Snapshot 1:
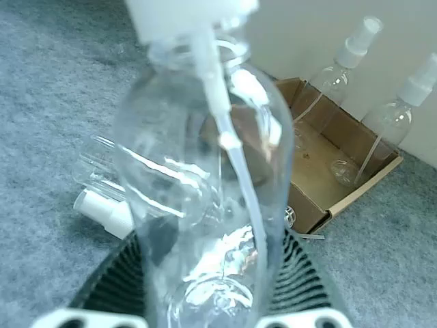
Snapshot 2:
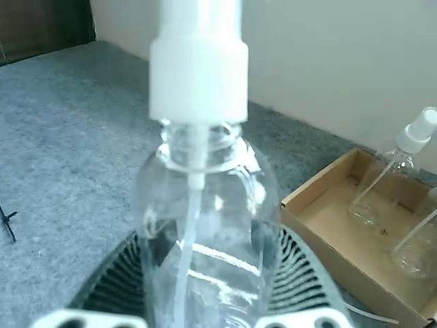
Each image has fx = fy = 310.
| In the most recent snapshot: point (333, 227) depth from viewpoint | 0.337 meters |
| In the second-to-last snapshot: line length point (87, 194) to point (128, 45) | 0.253 meters |
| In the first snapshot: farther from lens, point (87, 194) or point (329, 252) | Point (329, 252) |
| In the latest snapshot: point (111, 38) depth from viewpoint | 0.699 meters |
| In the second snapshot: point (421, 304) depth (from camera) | 0.275 meters |
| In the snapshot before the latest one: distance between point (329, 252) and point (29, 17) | 0.419 meters |
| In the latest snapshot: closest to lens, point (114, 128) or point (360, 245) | Point (360, 245) |
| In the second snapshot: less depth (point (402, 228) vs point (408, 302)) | Point (408, 302) |
